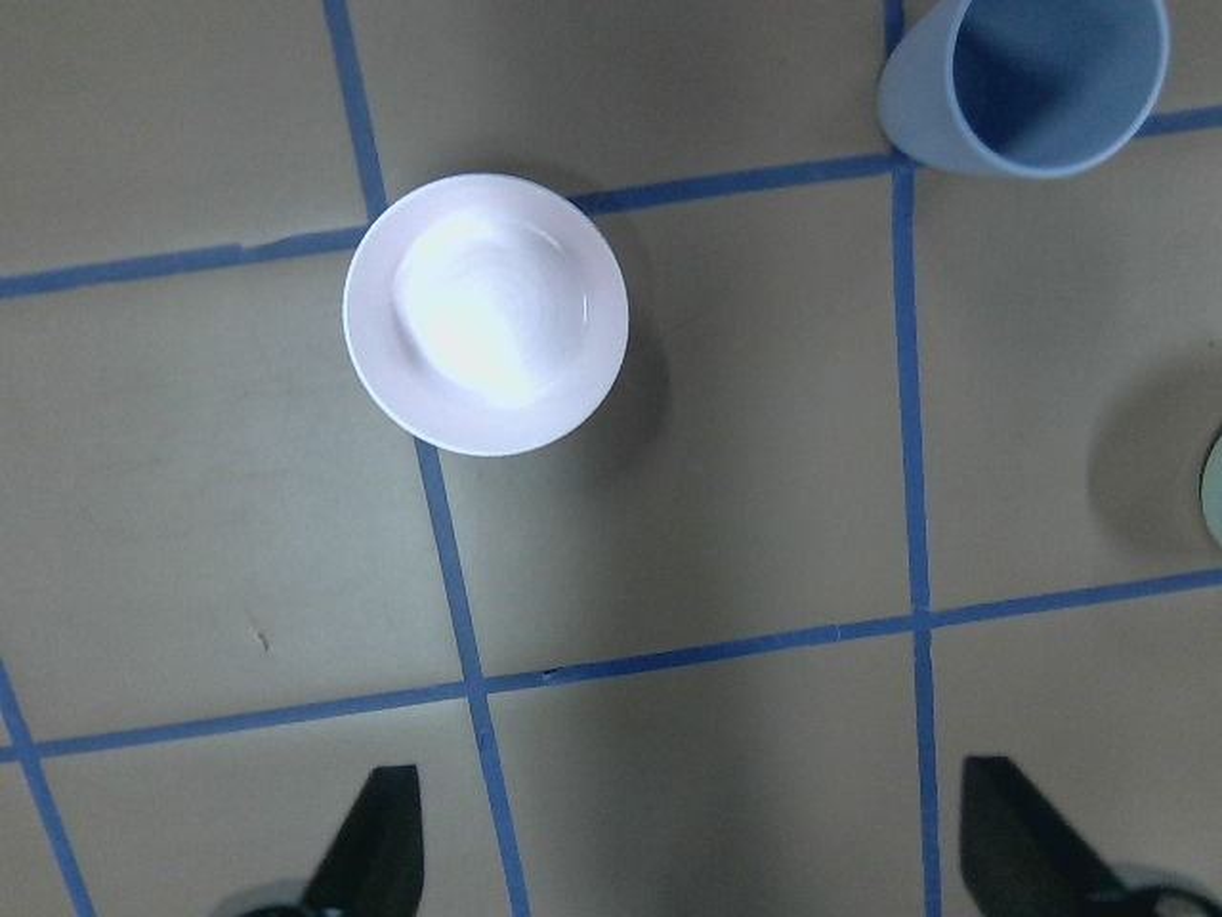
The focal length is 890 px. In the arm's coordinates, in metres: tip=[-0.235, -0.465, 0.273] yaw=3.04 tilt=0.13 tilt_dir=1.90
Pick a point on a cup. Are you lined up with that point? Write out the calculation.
Cup: pixel (999, 86)
Spot straight below the gripper: (613, 448)
Error right in the image: about 0.175 m
Error up in the image: about 0.162 m
Image right, in the arm's axes = (cos(yaw), sin(yaw)) = (cos(3.04), sin(3.04)) = (-0.995, 0.101)
Image up, in the arm's axes = (-sin(yaw), cos(yaw)) = (-0.101, -0.995)
Move = error right * image right + error up * image up = 0.175 * (-0.995, 0.101) + 0.162 * (-0.101, -0.995) = (-0.190, -0.144) m
New position = tip + move = (-0.235, -0.465) + (-0.190, -0.144) = (-0.425, -0.609) m
Distance to move = sqrt((-0.190)^2 + (-0.144)^2) = 0.238 m
Lined up (within 0.02 m)? 0.238 >= 0.02, so no
